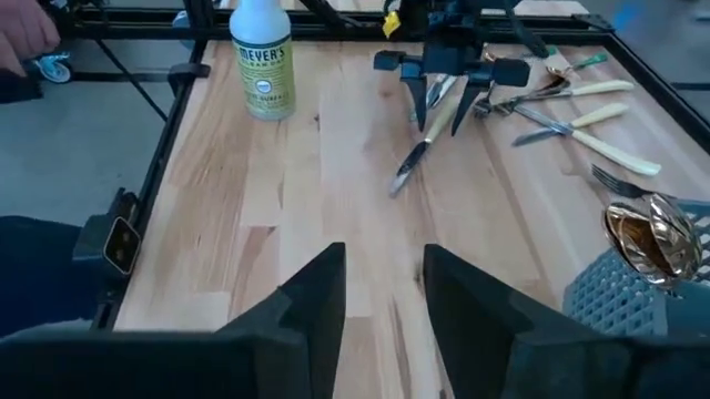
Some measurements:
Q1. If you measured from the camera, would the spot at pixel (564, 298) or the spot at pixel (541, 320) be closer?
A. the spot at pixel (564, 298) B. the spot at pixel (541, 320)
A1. B

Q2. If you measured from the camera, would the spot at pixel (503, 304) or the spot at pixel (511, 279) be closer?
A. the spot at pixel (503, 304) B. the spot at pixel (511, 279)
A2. A

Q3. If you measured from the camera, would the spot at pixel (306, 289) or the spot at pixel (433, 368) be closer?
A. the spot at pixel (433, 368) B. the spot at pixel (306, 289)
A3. B

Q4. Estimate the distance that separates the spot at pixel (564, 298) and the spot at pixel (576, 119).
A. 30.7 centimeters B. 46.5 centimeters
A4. A

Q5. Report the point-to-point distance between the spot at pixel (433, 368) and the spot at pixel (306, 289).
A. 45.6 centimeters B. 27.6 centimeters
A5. B

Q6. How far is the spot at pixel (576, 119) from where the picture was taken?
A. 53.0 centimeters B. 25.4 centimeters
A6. A

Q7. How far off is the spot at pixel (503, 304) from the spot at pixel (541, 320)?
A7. 0.8 centimeters

